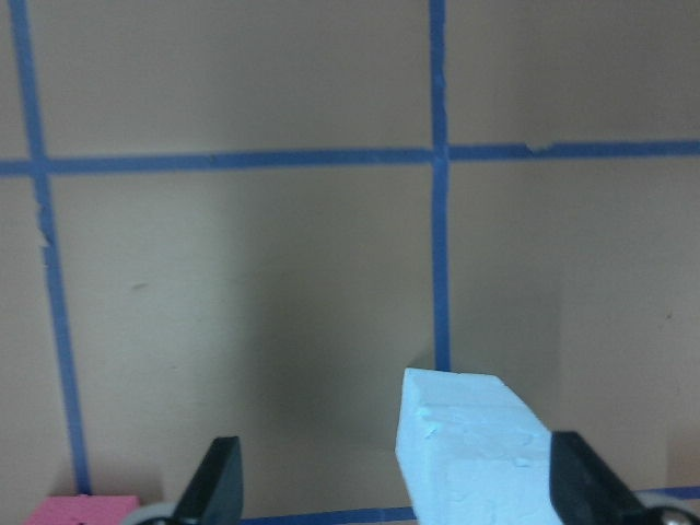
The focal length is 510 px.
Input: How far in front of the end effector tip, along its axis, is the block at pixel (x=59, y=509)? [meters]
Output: The block at pixel (x=59, y=509): 0.142m.
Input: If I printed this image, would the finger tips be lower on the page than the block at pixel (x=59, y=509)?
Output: No.
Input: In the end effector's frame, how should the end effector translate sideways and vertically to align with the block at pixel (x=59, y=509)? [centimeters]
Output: Move the gripper 19.7cm to the left and 11.3cm down.
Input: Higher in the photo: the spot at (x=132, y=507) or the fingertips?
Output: The fingertips are higher in the photo.
